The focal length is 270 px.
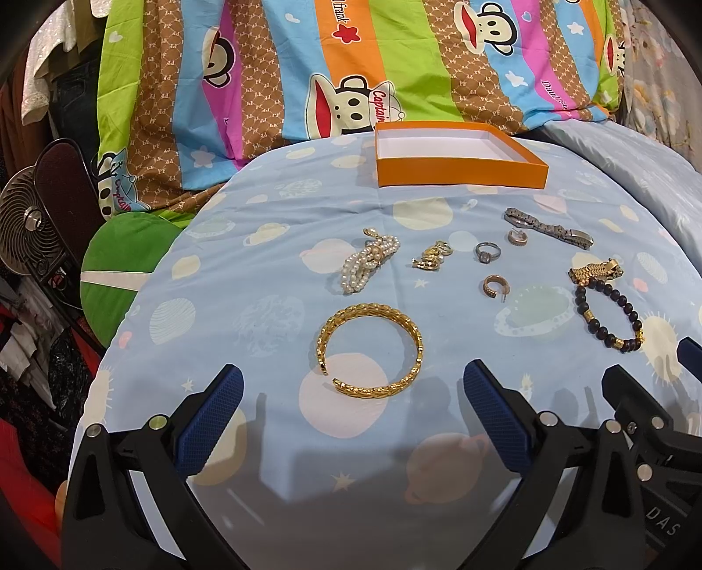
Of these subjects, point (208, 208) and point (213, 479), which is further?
point (208, 208)

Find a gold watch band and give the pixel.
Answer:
(597, 270)

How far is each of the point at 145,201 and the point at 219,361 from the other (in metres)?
0.524

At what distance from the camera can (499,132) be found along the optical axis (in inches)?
13.40

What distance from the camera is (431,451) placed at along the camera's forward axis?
104mm

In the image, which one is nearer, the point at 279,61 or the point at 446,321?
the point at 446,321

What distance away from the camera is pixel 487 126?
376mm

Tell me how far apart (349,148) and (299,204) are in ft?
0.610

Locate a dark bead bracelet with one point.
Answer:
(610, 318)

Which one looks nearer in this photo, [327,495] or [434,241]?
[327,495]

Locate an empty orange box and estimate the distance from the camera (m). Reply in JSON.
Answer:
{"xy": [461, 169], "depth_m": 0.258}

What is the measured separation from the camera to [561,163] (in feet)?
1.024

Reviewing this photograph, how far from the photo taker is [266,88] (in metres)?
0.510

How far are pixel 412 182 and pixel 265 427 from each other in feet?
0.875

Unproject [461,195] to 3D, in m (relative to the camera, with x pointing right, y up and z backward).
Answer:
(0.115, 0.093, -0.252)

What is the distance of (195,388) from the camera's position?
14.2cm

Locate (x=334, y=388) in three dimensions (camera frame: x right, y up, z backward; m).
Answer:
(-0.009, -0.055, -0.135)

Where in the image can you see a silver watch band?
[549,228]

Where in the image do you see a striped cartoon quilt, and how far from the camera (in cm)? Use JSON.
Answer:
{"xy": [351, 66], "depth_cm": 46.2}

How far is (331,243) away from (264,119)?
19.52 inches

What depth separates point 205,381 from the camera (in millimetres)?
145

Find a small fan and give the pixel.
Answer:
(31,233)

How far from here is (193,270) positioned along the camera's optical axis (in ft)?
0.748
